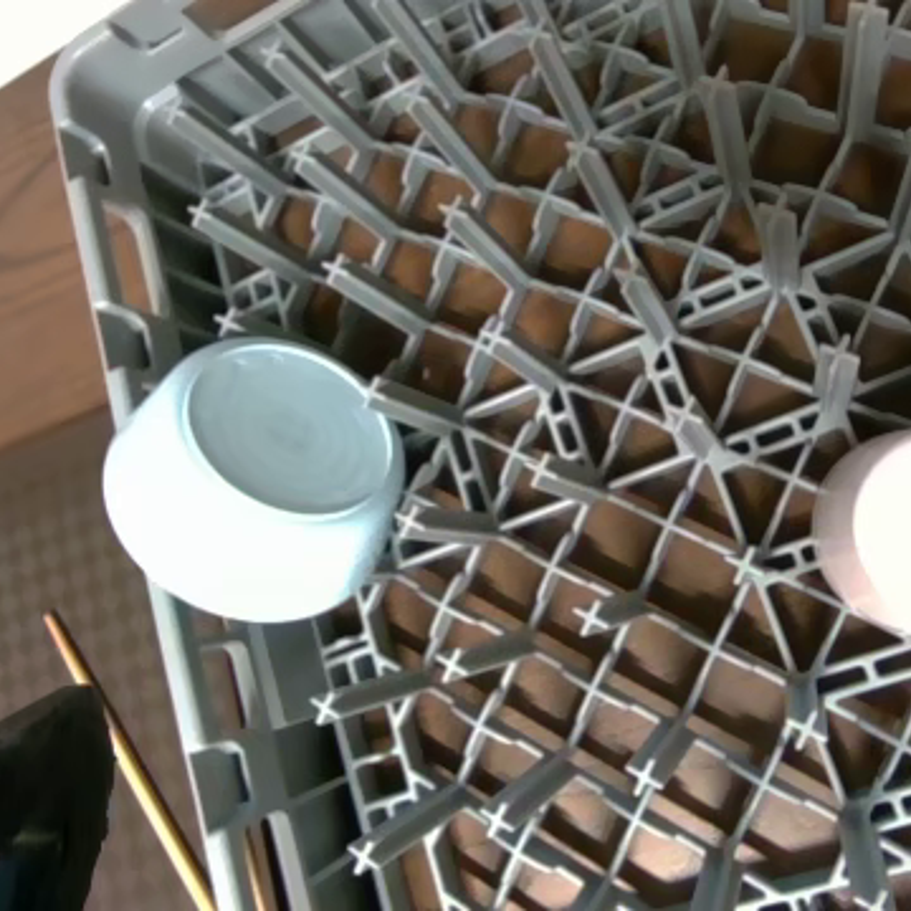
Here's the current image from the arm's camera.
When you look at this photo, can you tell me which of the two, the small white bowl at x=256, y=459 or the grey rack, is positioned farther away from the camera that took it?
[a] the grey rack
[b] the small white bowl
a
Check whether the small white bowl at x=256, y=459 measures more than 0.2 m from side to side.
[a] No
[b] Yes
a
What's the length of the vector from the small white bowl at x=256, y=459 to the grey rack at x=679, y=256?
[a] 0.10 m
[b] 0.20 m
b
